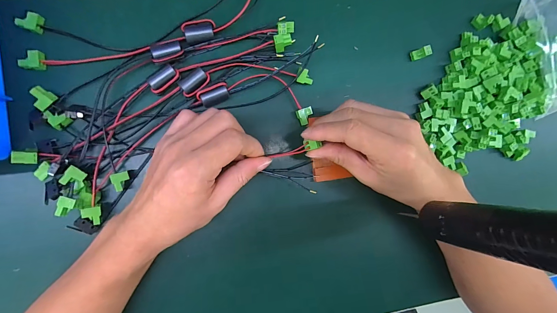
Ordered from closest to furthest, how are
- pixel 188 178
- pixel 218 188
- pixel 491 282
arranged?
pixel 188 178 < pixel 218 188 < pixel 491 282

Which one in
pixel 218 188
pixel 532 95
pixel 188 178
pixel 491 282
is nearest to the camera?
pixel 188 178

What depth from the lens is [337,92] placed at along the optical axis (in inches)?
12.76

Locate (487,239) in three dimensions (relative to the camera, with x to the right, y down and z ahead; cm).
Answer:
(13.6, 5.4, 17.8)

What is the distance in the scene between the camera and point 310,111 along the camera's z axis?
30.3 centimetres

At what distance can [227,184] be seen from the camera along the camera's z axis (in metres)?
0.25

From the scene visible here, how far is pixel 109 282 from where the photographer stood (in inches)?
8.88

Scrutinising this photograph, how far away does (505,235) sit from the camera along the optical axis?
0.17 metres

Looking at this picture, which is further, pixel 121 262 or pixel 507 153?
pixel 507 153

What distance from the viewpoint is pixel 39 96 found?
0.25 m

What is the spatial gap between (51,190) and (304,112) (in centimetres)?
26.2

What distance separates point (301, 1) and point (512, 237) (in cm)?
29.0

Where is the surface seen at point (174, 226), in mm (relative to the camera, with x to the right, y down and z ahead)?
(-89, 59, 232)

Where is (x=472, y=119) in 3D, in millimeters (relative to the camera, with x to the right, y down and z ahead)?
(235, -45, 330)

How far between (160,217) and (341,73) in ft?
0.82

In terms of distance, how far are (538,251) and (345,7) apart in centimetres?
29.0

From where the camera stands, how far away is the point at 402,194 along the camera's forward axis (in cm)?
26.1

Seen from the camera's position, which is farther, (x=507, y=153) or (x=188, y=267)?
(x=507, y=153)

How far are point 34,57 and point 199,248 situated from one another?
245 millimetres

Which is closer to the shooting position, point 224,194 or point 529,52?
point 224,194

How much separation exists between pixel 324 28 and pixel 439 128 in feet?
0.60

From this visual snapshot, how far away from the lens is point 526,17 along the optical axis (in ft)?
1.11

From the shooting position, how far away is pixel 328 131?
0.24 meters
